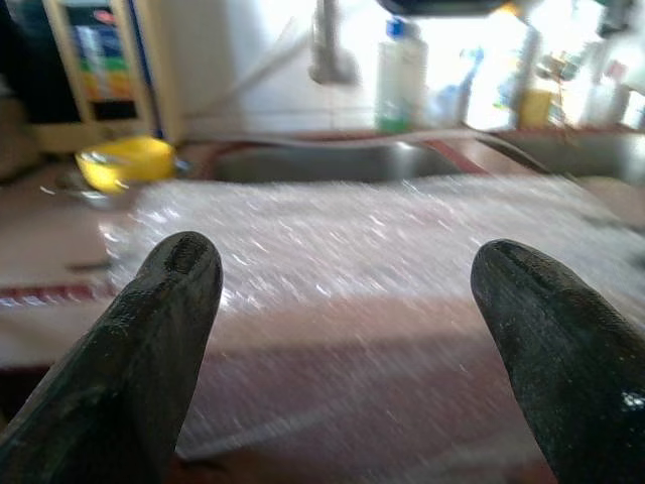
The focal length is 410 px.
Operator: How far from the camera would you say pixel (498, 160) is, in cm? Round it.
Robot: 64 centimetres
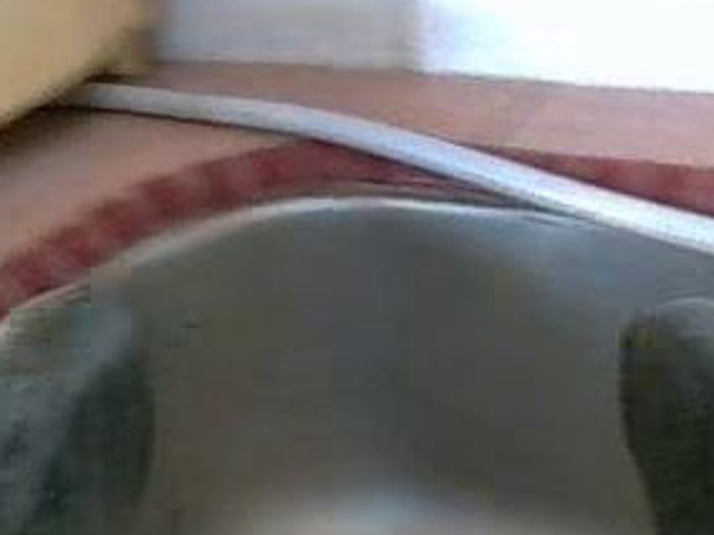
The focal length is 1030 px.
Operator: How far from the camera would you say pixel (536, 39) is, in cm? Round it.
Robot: 37 centimetres
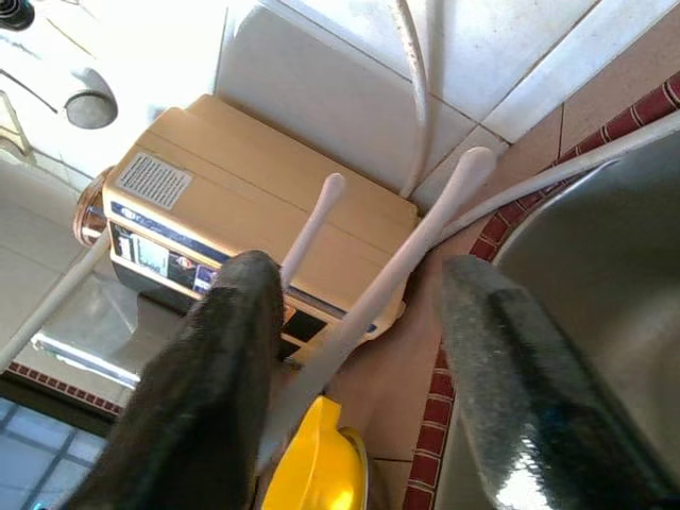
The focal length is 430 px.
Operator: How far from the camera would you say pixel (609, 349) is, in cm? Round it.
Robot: 32 centimetres
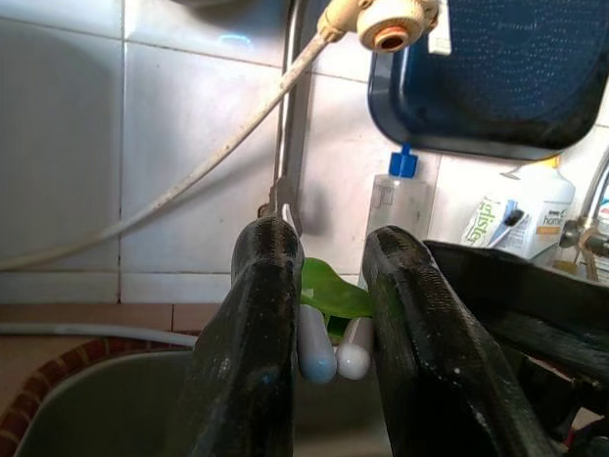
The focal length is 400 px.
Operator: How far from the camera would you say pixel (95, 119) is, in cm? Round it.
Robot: 39 centimetres
